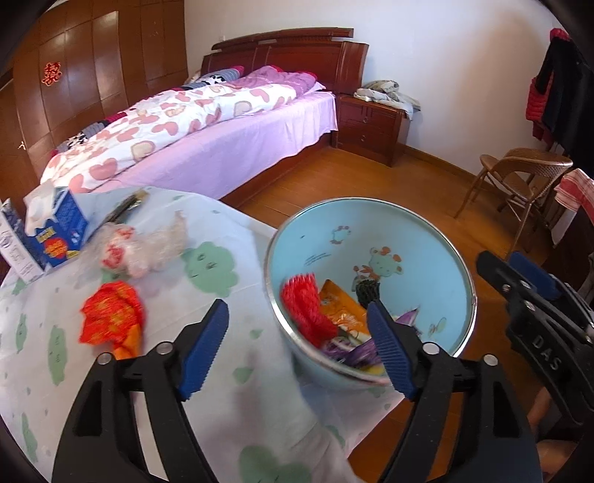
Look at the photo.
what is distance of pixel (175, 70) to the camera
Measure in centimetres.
Approximately 230.9 cm.
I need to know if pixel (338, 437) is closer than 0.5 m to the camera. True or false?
True
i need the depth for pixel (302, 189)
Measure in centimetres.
I'd say 135.5 cm.
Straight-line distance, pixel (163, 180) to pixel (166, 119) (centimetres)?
Approximately 30.9 cm.
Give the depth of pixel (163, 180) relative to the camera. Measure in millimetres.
It's roughly 751 mm from the lens.
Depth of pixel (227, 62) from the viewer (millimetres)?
1873 mm, roughly.
